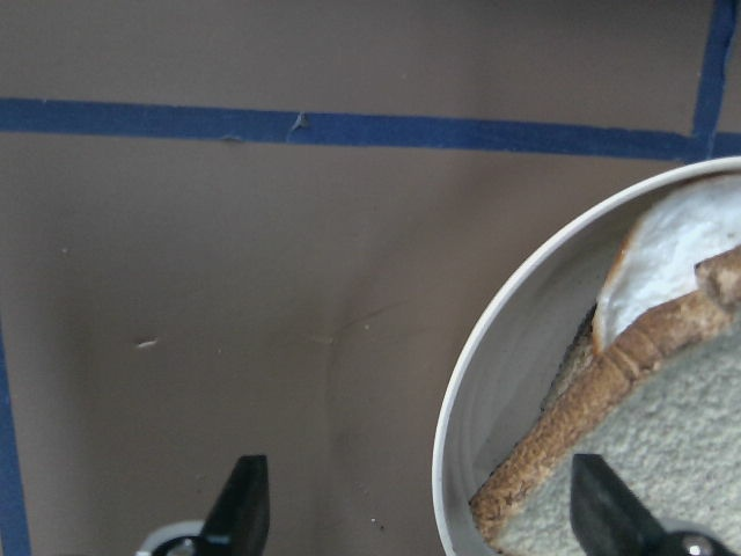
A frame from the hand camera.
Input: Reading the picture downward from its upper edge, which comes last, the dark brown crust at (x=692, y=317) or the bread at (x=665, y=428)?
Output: the bread
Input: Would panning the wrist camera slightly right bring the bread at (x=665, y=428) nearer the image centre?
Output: yes
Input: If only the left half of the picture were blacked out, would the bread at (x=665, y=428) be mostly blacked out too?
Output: no
